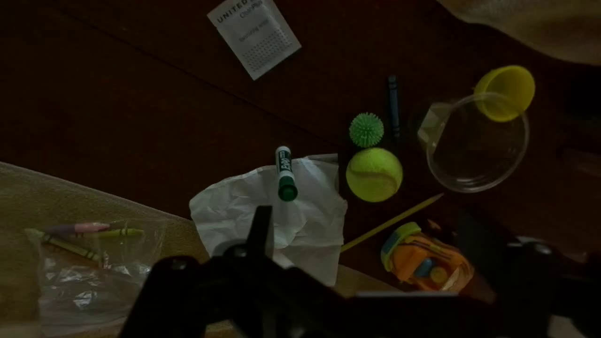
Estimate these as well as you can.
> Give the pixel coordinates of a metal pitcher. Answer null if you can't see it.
null
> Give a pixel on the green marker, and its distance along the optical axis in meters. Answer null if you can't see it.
x=284, y=171, 0.340 m
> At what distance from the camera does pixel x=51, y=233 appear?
0.429 m.
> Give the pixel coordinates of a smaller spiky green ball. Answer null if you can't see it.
x=366, y=129
